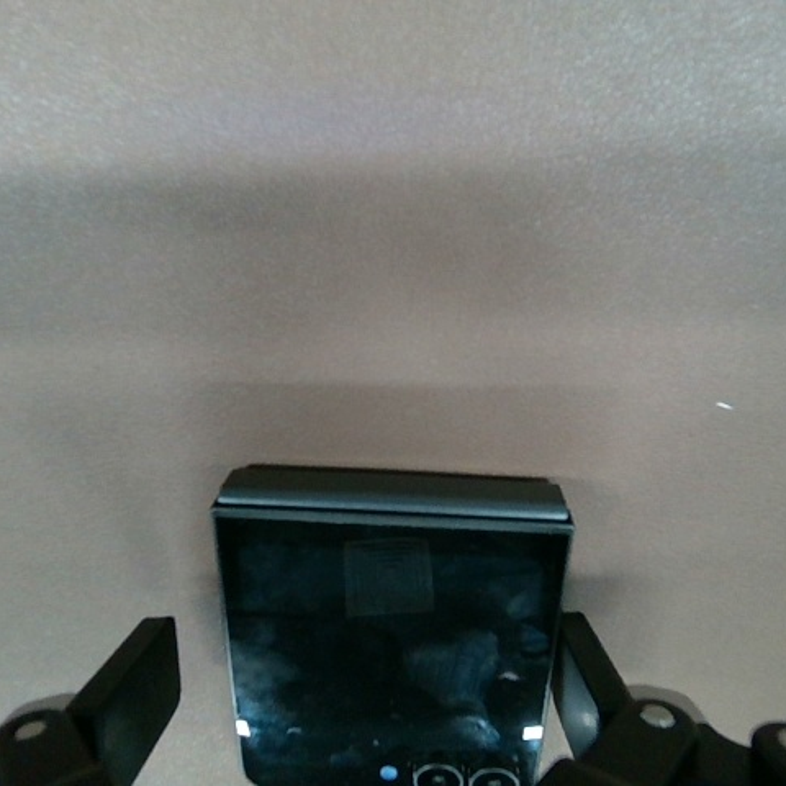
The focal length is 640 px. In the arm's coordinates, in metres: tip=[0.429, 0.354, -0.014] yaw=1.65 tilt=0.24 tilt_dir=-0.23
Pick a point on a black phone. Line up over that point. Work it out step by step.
Black phone: at (390, 641)
Where the gripper would land: (365, 626)
Error right in the picture ≈ 0.009 m
Error up in the picture ≈ 0.015 m, ignoring height (the point only appears below the landing spot because of the viewpoint)
Picture right, in the arm's axes = (cos(yaw), sin(yaw)) = (cos(1.65), sin(1.65)) = (-0.079, 0.997)
Picture up, in the arm's axes = (-sin(yaw), cos(yaw)) = (-0.997, -0.079)
Move = error right · picture right + error up · picture up = 0.009 · (-0.079, 0.997) + 0.015 · (-0.997, -0.079) = (-0.016, 0.008) m
Goal = tip + move = (0.429, 0.354) + (-0.016, 0.008) = (0.413, 0.362) m
Distance to move = √((-0.016)² + 0.008²) = 0.018 m
Already lined up (within 0.02 m)? 0.018 < 0.02, so yes
